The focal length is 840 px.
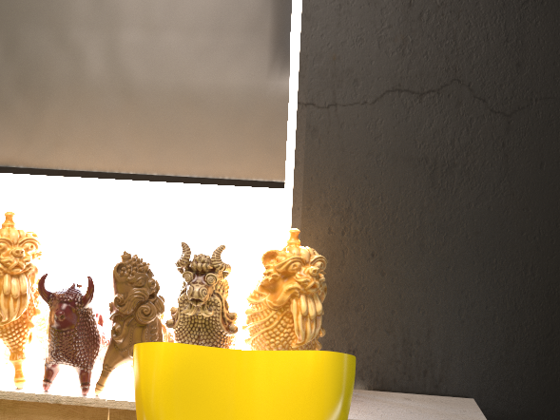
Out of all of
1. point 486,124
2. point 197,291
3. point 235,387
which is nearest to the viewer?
point 235,387

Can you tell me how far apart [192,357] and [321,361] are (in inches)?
14.4

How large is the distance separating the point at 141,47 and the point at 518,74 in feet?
5.31

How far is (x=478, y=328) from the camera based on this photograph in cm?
346

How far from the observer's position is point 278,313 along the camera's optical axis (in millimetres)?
3026

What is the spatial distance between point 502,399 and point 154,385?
1647 mm

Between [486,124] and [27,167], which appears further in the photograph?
[27,167]

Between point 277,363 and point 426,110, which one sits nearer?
point 277,363

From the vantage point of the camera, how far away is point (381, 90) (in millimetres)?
3429

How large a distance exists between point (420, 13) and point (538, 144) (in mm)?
707

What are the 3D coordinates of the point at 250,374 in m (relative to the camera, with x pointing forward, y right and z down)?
(2.48, -0.09, 0.47)

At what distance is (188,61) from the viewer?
3.68 metres

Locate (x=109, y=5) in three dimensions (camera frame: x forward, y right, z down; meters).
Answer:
(3.69, -0.77, -0.92)

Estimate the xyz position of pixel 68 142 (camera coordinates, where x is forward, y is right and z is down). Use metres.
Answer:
(3.73, -0.95, -0.30)

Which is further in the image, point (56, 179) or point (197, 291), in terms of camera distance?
point (56, 179)

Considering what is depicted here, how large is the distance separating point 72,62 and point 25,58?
22 centimetres

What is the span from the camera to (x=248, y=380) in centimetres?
248

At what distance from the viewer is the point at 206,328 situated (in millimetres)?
3126

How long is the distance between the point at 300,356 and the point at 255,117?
1.48 metres

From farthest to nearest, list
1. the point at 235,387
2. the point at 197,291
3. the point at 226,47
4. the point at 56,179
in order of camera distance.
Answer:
the point at 56,179 → the point at 226,47 → the point at 197,291 → the point at 235,387

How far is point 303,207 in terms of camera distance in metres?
3.47

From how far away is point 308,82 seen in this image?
135 inches

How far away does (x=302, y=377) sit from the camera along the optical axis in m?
2.44
